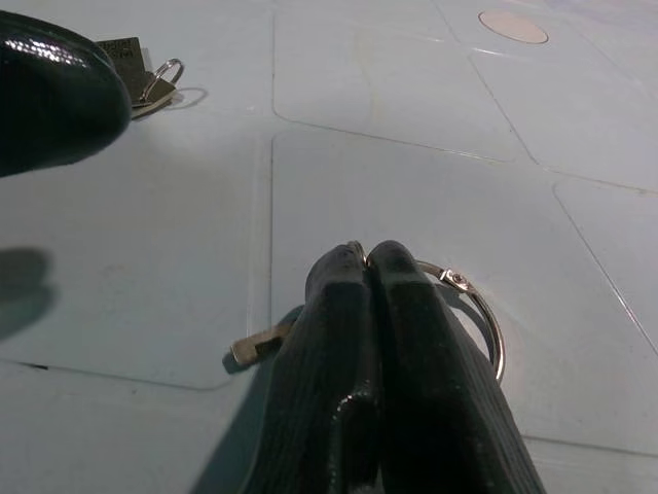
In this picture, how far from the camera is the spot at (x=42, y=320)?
3.8 inches
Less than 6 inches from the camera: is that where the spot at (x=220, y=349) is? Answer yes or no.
yes
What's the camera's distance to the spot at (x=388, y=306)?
2.8 inches
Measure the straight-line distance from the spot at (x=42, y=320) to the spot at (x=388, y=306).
3.2 inches
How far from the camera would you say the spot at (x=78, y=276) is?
4.2 inches
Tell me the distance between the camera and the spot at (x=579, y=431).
4.0 inches
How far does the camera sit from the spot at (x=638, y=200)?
7.2 inches
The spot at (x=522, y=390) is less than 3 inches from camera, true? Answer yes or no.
no
